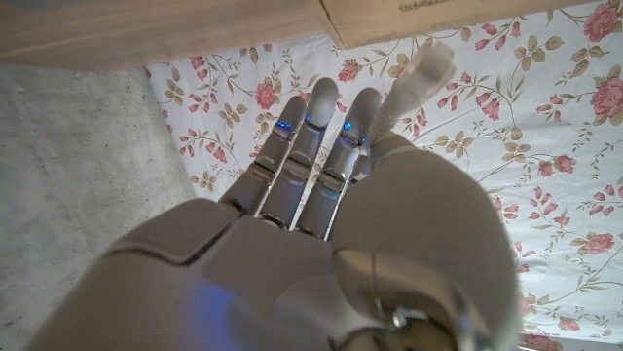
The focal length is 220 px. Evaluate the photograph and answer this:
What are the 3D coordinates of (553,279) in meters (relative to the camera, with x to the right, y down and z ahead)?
(0.552, 0.206, 0.503)

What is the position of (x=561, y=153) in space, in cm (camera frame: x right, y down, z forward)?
(48.2, -5.3, 42.5)

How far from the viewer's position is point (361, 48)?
42.1cm

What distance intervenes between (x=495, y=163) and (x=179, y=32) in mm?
605

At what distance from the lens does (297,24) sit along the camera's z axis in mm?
335

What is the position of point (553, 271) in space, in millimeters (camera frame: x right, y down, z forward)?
(546, 188, 498)

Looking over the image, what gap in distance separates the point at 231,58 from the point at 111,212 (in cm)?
39.6

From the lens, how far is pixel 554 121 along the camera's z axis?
411 millimetres

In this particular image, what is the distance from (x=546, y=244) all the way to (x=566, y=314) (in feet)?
0.60

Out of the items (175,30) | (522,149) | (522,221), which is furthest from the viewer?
(522,221)

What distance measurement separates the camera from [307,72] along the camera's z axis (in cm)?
45.0

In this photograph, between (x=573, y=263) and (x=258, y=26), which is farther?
(x=573, y=263)

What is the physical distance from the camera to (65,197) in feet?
1.29

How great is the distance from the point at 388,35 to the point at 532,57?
0.842 feet

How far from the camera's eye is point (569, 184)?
1.441 feet

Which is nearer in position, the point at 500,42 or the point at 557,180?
the point at 500,42

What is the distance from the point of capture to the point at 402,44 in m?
0.41

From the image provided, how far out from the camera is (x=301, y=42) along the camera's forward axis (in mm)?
433

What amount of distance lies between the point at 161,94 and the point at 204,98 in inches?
4.18

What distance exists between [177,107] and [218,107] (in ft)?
0.34

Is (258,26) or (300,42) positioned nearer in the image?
(258,26)

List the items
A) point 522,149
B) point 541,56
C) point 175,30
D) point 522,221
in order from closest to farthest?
point 175,30, point 541,56, point 522,149, point 522,221

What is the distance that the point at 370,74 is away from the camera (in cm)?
43.5
